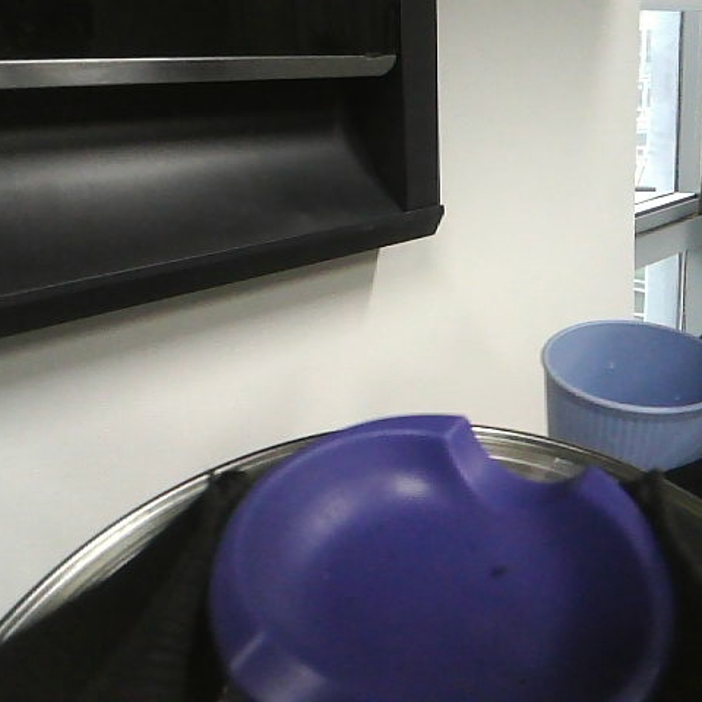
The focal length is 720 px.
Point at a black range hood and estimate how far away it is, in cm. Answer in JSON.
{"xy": [163, 152], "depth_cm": 43.1}
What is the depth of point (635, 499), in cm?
9.4
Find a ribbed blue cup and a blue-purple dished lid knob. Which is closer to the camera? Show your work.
Ribbed blue cup: at (636, 391), depth: about 35.2 cm
Blue-purple dished lid knob: at (394, 569), depth: about 8.7 cm
Depths: 8.7 < 35.2
Closer to the camera: blue-purple dished lid knob
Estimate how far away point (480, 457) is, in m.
0.098
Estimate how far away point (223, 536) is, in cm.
8.5
